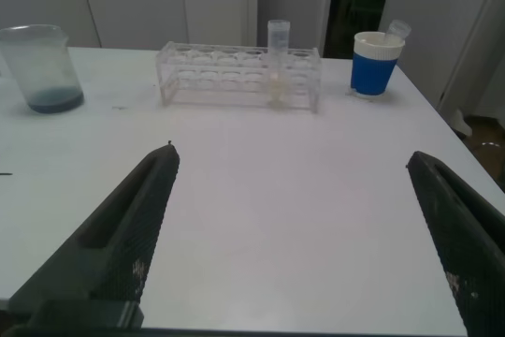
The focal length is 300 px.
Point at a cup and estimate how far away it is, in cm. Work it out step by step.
Location: (377, 51)
Edge pixels: (374, 96), (380, 32)
Span in the image = sqrt((380 - 374)**2 + (96 - 32)**2) = 64 px
True span ~ 10.3 cm
Distance from the camera = focal length * true span / span in the image = 300 * 10.3 / 64 = 48.3 cm
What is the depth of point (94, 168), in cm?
34.5
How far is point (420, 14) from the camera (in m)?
1.350
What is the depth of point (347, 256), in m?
0.266
